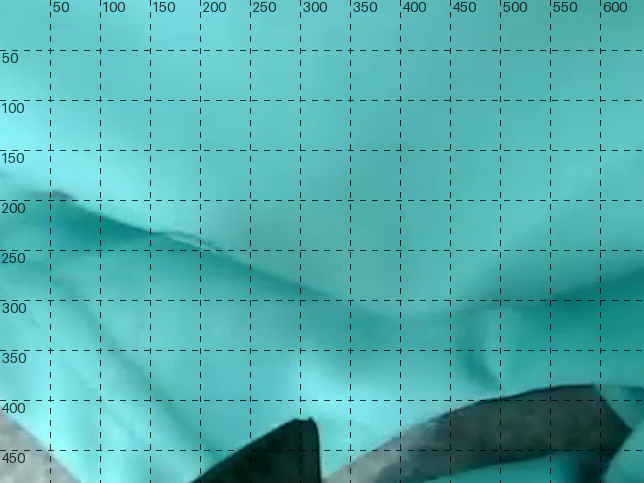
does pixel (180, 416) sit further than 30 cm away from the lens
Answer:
no
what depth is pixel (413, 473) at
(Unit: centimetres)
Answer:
about 14.8 cm
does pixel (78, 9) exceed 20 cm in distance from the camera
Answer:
no
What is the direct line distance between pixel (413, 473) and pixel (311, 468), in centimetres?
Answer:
about 3.6 cm
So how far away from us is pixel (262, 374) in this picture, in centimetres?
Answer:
about 12.7 cm
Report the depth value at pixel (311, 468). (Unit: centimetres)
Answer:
about 11.8 cm
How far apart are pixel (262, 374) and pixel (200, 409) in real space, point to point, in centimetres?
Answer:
about 1.2 cm
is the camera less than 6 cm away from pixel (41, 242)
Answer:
no
